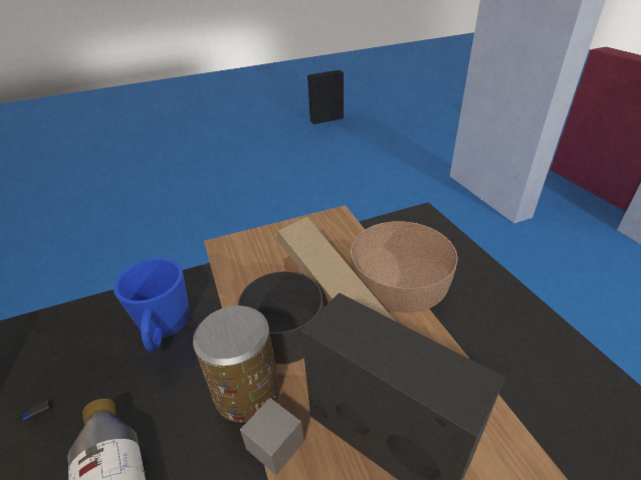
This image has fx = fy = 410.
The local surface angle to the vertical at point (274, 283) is 3°.
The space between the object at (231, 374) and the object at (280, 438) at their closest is 0.9 cm.
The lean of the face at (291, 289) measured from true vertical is 4°.
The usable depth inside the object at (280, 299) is 5.8 cm.
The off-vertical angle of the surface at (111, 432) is 61°.
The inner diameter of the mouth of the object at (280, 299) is 9.9 cm.
